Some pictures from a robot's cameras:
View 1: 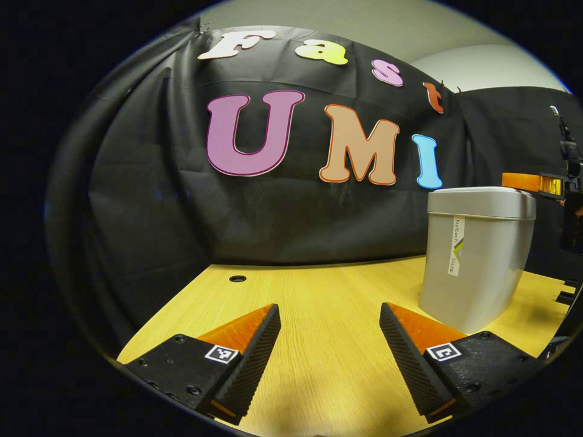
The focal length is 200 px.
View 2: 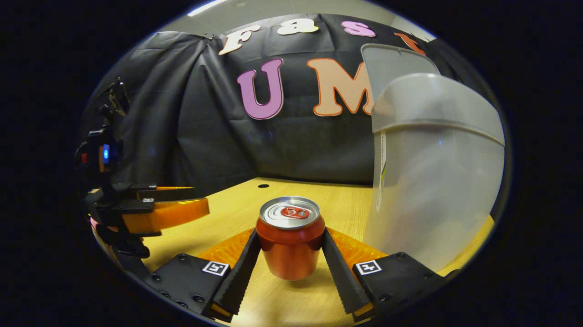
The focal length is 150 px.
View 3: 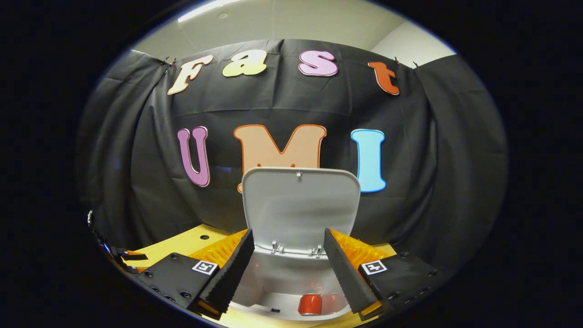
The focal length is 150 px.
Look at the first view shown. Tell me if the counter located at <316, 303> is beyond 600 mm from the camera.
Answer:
No
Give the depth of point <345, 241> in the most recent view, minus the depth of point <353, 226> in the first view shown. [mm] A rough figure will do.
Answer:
-510 mm
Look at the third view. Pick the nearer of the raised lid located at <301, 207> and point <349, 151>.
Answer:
The raised lid located at <301, 207>
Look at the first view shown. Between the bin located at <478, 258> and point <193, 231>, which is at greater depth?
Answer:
Point <193, 231>
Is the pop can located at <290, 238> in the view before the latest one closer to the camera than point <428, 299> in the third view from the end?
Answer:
Yes
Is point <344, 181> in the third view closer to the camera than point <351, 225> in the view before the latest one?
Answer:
Yes
